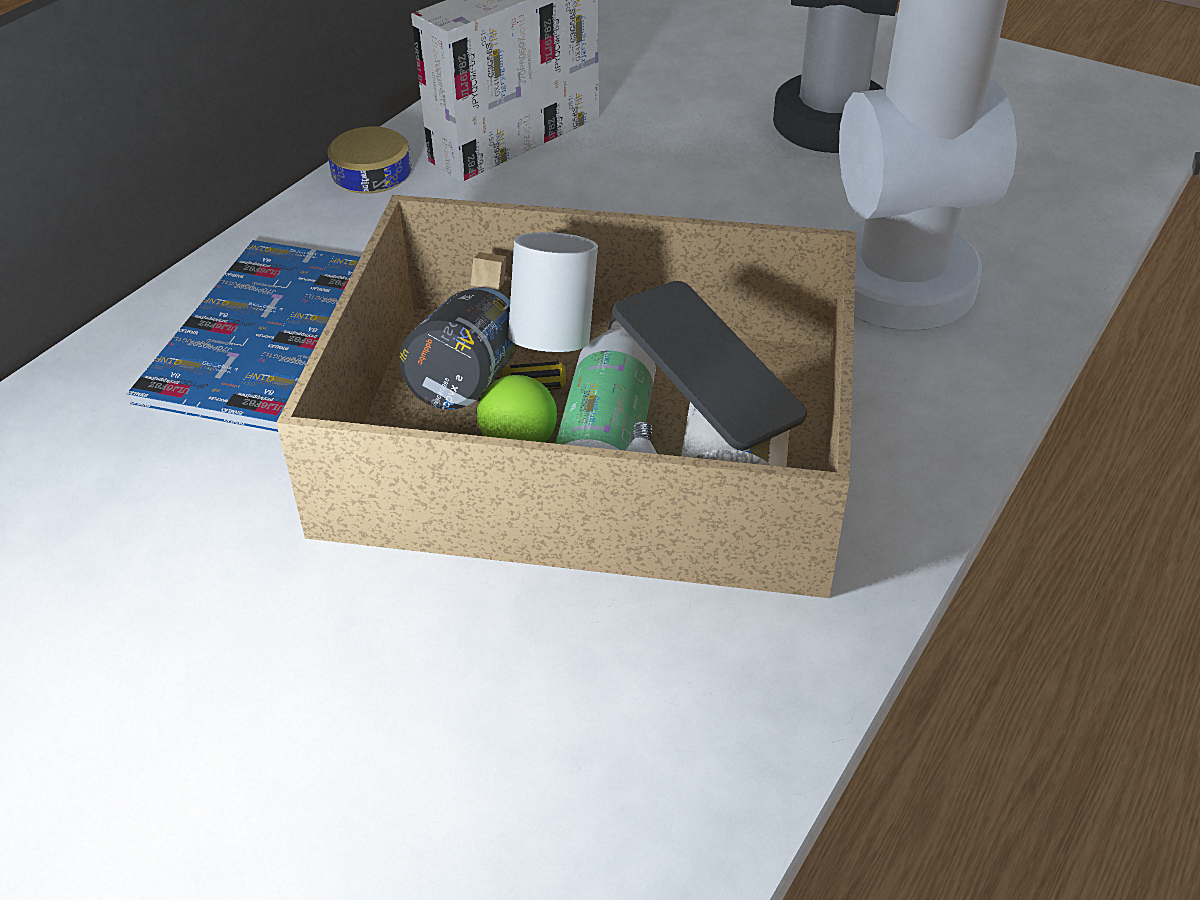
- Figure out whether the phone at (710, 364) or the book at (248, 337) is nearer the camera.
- the phone
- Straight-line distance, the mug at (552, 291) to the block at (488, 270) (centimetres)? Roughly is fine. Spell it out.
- eleven centimetres
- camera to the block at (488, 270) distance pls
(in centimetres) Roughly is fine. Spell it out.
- one hundred nine centimetres
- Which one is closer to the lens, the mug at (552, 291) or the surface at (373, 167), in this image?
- the mug at (552, 291)
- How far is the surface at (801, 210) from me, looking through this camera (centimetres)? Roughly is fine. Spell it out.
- one hundred thirty-two centimetres
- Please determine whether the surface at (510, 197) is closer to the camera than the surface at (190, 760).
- no
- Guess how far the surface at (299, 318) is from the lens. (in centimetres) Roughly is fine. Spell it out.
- one hundred seventeen centimetres
